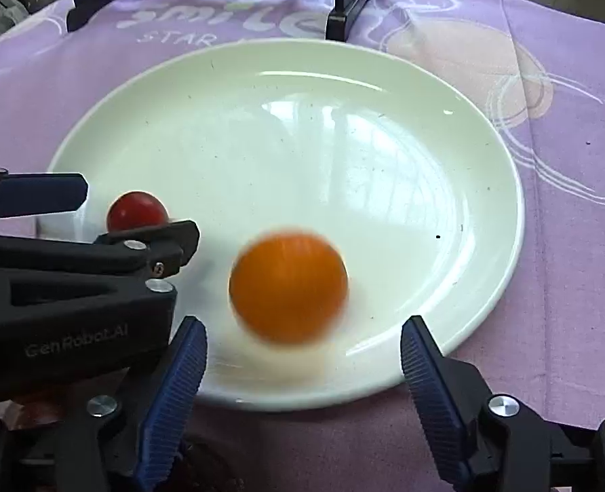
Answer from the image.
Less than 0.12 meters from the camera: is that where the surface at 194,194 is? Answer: Nope
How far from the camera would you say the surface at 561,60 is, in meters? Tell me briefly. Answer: It's 0.314 meters away.
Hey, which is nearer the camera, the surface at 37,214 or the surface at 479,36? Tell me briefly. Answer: The surface at 37,214 is closer to the camera.
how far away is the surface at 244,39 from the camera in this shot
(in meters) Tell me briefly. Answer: Around 0.340 meters.
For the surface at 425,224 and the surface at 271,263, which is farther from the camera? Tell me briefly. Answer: Farther: the surface at 425,224
